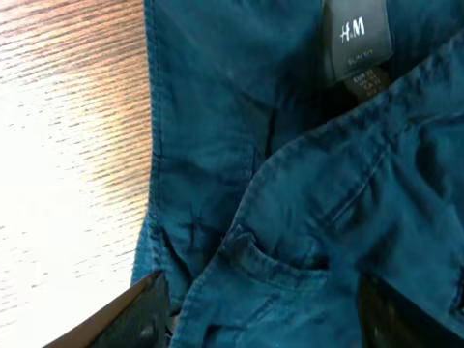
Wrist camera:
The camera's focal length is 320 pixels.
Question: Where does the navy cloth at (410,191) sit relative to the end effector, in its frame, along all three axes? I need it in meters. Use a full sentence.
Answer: Measured from the fingertips in the gripper frame, the navy cloth lies 0.055 m to the right, 0.015 m up and 0.032 m forward.

